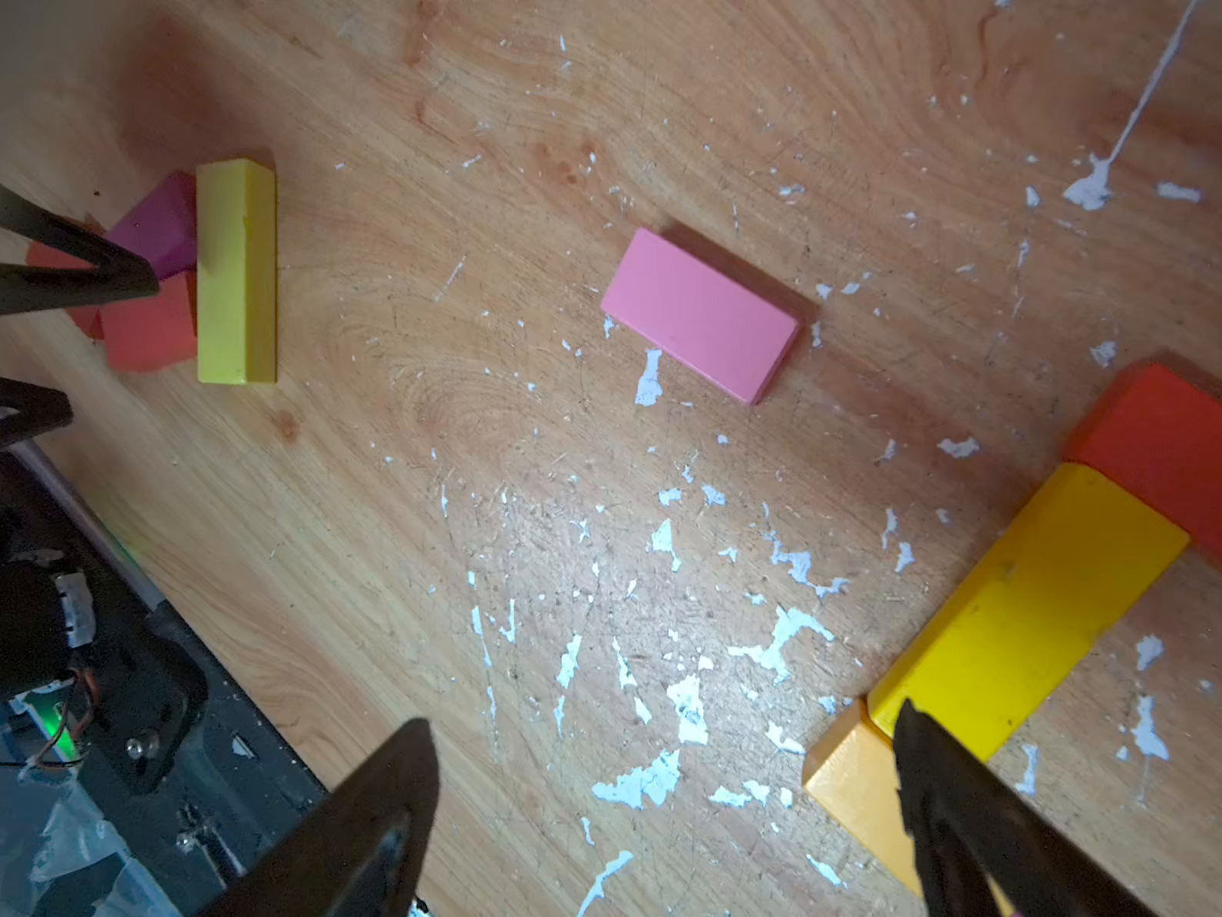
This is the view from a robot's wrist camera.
Prompt: Please, the length of the pink block?
Response: 6.0 centimeters

